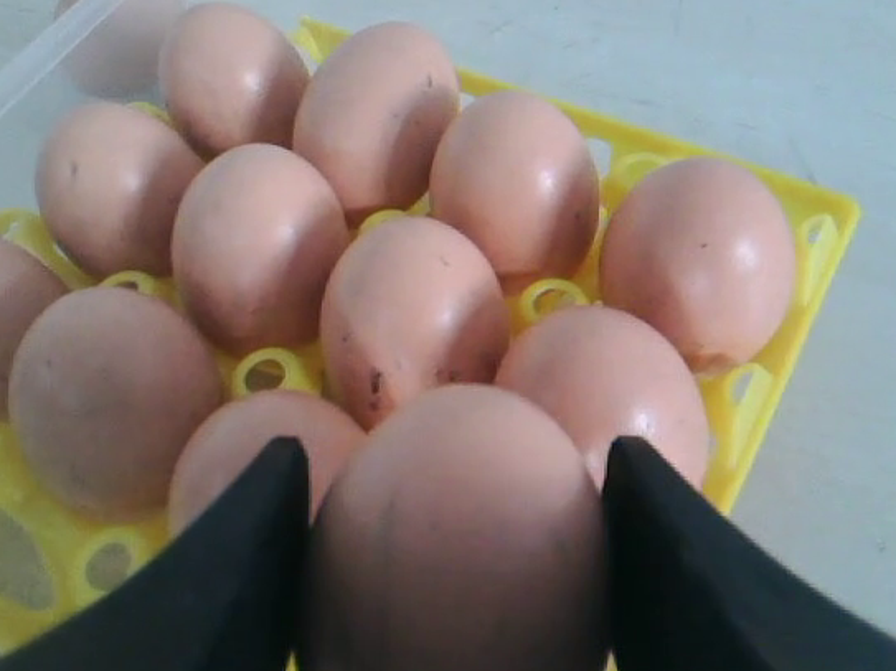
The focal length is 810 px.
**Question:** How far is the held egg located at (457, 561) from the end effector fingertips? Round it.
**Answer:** 3 centimetres

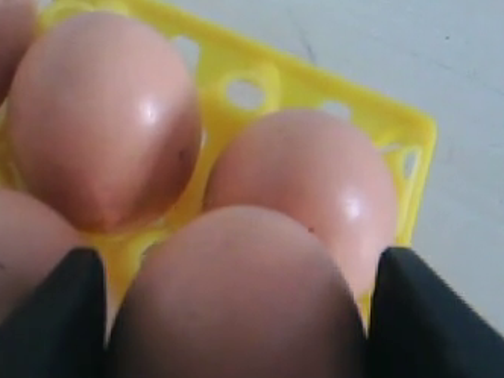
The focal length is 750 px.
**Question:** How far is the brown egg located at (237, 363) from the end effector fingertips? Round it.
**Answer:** 2 centimetres

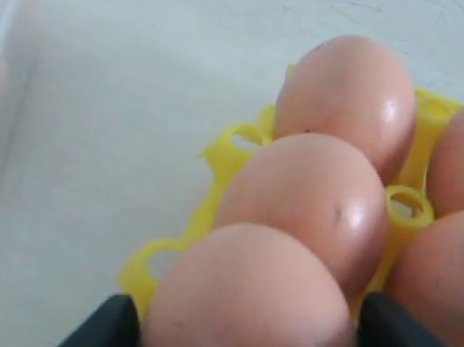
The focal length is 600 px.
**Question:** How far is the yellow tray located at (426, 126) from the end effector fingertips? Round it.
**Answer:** 8 centimetres

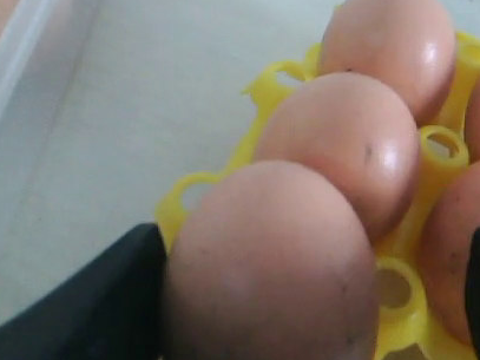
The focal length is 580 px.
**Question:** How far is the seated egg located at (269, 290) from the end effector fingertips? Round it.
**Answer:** 3 centimetres

